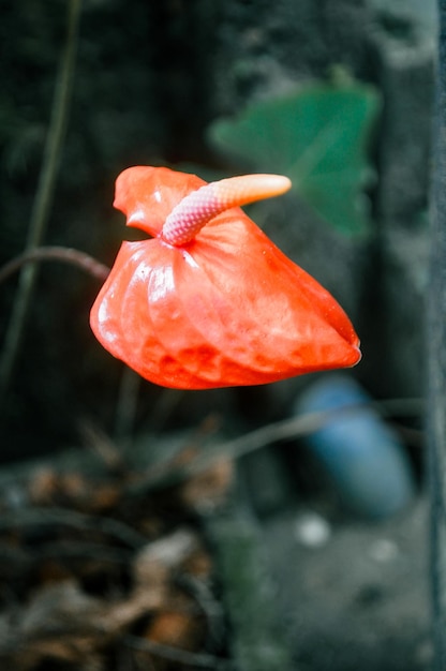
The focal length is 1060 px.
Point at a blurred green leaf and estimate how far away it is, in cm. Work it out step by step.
Pixel: (311, 147)
Opposite edges: (214, 121), (373, 177)
Span in the image = sqrt((373 - 214)^2 + (177 - 121)^2) = 169 px
True span ≈ 9.3 cm
Depth = focal length * true span / span in the image = 1060 * 9.3 / 169 = 58.3 cm
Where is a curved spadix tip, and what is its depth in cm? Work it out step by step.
Pixel: (219, 203)
Opposite edges: (161, 232), (283, 175)
Span in the image = sqrt((283 - 161)^2 + (232 - 175)^2) = 135 px
True span ≈ 4.6 cm
Depth = focal length * true span / span in the image = 1060 * 4.6 / 135 = 36.1 cm
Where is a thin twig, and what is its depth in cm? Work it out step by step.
Pixel: (266, 440)
Opposite edges: (129, 487), (420, 399)
Span in the image = sqrt((420 - 129)^2 + (487 - 399)^2) = 304 px
True span ≈ 19.3 cm
Depth = focal length * true span / span in the image = 1060 * 19.3 / 304 = 67.3 cm
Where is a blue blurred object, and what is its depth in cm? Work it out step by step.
Pixel: (358, 450)
Opposite edges: (318, 381), (394, 512)
Span in the image = sqrt((394 - 318)^2 + (512 - 381)^2) = 151 px
True span ≈ 10.6 cm
Depth = focal length * true span / span in the image = 1060 * 10.6 / 151 = 74.4 cm
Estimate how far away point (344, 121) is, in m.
0.581
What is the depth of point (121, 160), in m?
0.653
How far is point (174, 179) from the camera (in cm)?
38.6
